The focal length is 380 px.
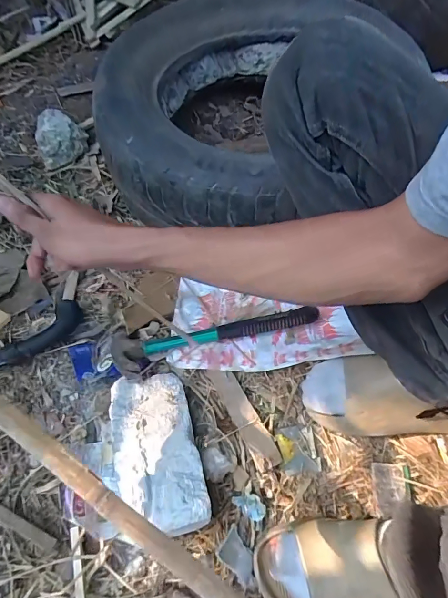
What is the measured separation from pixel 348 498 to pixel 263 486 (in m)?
0.115

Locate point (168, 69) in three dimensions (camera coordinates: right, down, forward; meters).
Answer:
(-0.110, -0.460, 0.760)

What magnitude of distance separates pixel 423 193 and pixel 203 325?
0.426 m

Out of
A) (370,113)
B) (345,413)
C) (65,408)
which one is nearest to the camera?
(370,113)

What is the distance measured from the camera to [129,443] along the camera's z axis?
48.1 centimetres

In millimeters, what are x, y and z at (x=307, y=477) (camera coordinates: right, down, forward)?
(111, 238, 507)

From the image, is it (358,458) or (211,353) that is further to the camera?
(211,353)

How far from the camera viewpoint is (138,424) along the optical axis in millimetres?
497

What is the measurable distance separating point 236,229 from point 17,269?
56.0cm

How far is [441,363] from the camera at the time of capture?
1.465ft

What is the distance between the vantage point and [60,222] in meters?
0.362

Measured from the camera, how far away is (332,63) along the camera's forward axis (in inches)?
11.08

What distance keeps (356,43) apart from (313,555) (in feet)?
1.634

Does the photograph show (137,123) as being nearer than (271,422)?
No

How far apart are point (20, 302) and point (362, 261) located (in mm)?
605

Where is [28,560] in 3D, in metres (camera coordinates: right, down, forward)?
(-0.239, 0.319, 0.463)

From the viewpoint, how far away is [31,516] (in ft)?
1.608

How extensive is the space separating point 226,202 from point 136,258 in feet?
0.779

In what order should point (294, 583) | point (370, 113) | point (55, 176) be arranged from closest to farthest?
point (370, 113), point (294, 583), point (55, 176)

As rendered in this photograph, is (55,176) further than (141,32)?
Yes

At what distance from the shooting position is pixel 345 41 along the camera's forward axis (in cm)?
28.9

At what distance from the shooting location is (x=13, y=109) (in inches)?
35.32

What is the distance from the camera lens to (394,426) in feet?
1.639
